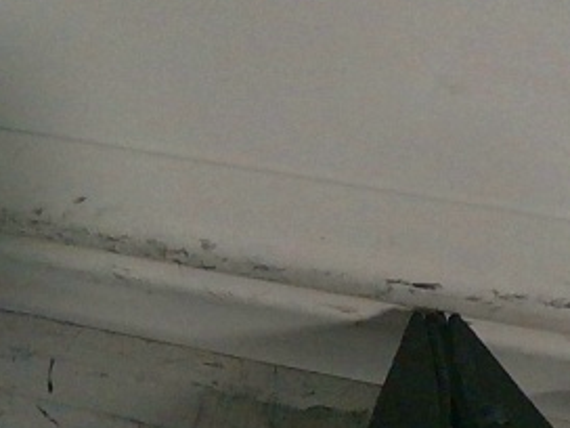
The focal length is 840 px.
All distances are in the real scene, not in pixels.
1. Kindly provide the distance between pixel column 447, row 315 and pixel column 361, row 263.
1.2 cm
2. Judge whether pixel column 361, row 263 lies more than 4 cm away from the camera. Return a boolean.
true
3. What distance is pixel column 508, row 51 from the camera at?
12.4 cm
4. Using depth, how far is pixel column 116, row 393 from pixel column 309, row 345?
2.5 cm
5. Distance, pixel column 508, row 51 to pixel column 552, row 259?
3.9 cm
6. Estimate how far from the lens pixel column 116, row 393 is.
10.9 cm
